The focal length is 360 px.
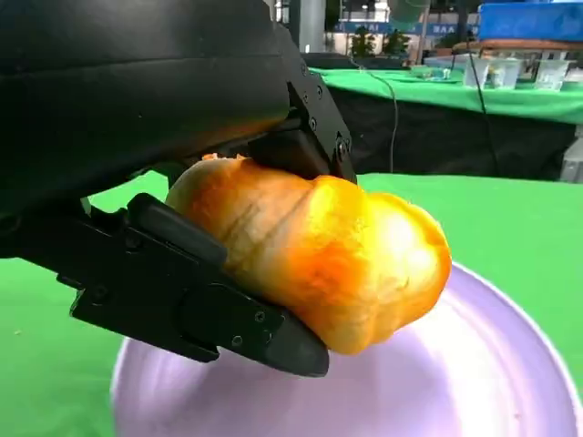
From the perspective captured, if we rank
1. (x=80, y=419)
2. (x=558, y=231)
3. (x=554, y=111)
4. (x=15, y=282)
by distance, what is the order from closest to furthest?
(x=80, y=419) → (x=15, y=282) → (x=558, y=231) → (x=554, y=111)

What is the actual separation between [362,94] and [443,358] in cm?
72.6

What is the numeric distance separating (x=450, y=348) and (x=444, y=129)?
736 millimetres

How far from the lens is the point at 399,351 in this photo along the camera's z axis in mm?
192

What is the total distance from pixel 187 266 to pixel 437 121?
2.758 ft

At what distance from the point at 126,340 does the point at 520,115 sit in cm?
89.1

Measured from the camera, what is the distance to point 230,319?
9.3 cm

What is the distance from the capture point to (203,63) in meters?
0.07

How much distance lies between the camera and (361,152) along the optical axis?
859 millimetres

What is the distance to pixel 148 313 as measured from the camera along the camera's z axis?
0.282 feet

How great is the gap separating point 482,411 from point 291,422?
8.4cm

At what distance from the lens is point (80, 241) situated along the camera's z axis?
7.7 cm

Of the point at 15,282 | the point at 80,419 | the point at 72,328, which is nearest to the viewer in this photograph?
the point at 80,419

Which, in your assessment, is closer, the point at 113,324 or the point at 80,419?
the point at 113,324

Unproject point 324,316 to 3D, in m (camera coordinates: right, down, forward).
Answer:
(0.008, 0.028, 0.105)

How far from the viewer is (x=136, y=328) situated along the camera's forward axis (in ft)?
0.28

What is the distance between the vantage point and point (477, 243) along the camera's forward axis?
31.7 cm

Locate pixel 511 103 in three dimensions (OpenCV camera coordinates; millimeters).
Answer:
(471, -257, 779)

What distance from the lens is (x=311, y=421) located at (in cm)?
15.9

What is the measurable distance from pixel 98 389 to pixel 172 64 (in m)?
0.17

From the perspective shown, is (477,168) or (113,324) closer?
(113,324)

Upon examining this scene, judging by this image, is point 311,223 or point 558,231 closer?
point 311,223

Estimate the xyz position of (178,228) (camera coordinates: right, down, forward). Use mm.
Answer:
(-29, 2, 87)
